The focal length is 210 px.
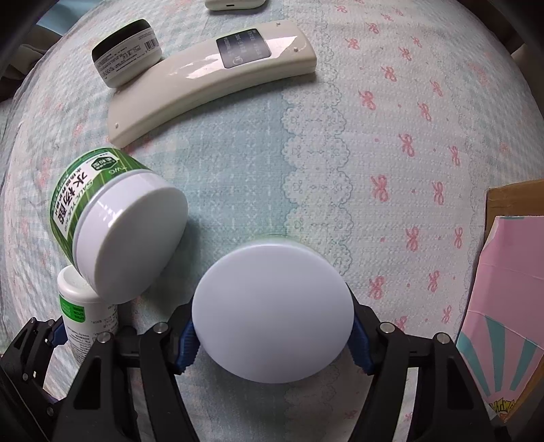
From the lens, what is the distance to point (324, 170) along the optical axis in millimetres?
111

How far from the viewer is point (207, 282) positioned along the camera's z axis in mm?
76

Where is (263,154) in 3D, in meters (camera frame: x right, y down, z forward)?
(-0.005, -0.044, 0.112)

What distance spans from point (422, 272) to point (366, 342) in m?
0.078

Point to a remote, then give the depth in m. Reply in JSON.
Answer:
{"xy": [211, 82], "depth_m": 0.097}

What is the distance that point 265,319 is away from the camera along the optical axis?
0.245ft

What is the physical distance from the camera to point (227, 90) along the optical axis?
4.17 inches

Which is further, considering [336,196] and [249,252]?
[336,196]

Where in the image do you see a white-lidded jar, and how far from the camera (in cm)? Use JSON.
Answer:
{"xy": [274, 308], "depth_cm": 7.4}

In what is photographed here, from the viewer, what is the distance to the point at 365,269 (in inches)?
4.44

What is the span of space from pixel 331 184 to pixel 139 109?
13.4 centimetres

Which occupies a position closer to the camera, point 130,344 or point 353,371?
point 130,344

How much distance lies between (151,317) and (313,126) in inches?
6.47

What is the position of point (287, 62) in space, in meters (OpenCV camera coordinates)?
(0.009, -0.102, 0.094)

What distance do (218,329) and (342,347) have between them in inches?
2.06

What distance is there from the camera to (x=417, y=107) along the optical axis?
10.2cm

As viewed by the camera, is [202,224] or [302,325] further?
[202,224]

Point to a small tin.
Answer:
(128,51)

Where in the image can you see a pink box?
[503, 306]

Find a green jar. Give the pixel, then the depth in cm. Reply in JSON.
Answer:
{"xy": [116, 224], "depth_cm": 5.9}

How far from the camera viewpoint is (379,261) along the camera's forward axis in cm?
11.2

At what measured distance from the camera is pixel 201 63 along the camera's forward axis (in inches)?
3.71
